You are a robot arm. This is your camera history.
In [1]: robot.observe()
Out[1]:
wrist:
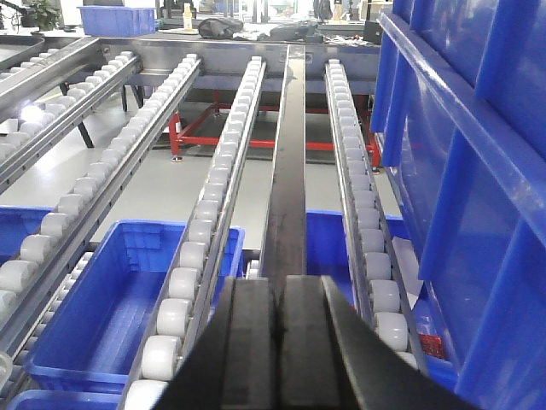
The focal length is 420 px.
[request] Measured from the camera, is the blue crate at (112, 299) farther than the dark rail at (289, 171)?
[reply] Yes.
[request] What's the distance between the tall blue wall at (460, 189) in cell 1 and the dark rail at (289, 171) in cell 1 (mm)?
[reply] 274
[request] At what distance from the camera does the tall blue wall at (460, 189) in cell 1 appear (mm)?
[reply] 303
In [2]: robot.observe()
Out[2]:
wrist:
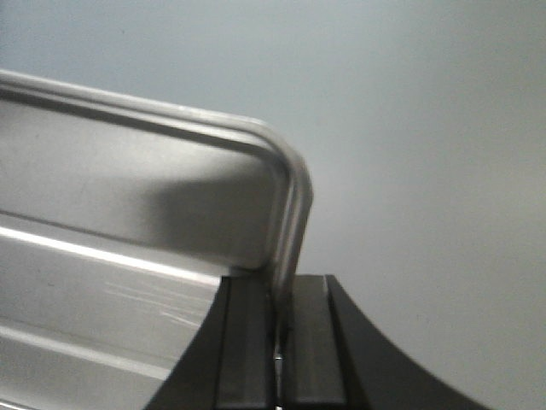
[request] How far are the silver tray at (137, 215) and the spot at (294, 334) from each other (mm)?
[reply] 66
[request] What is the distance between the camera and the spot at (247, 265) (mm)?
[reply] 125
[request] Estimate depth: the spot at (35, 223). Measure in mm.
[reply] 140
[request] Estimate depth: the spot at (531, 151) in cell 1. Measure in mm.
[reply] 209
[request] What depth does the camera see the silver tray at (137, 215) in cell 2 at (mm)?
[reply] 132
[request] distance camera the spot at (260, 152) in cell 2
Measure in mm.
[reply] 116
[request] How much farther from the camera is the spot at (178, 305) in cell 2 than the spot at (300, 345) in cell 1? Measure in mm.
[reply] 49
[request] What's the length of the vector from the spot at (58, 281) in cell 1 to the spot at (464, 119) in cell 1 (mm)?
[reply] 390
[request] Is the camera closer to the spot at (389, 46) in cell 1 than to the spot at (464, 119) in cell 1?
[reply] No.
